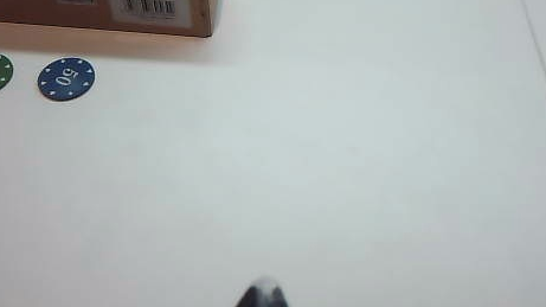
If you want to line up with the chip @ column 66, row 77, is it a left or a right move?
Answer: Left.
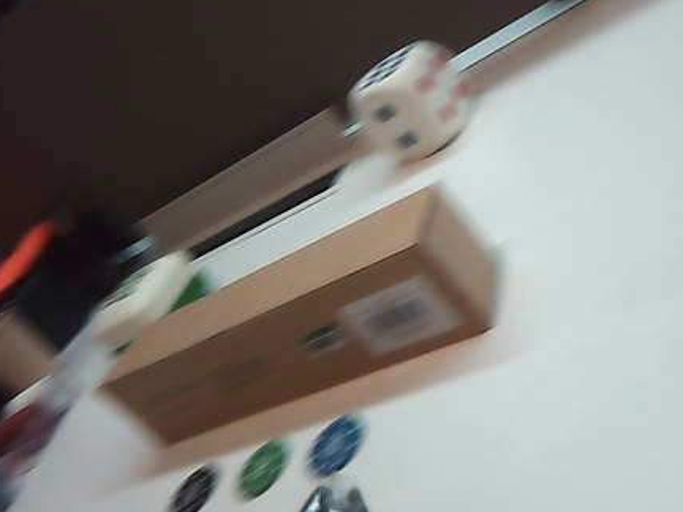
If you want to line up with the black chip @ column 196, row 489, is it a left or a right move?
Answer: Left.
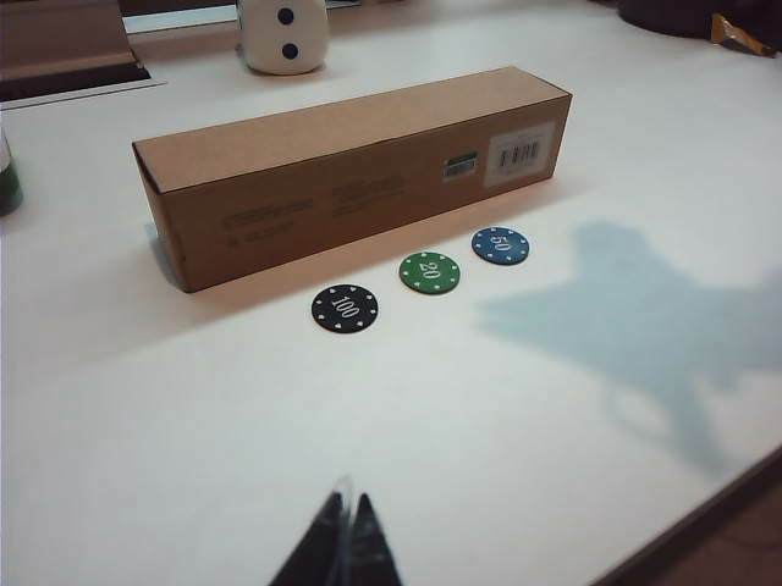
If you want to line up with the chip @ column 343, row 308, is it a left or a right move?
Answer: Left.
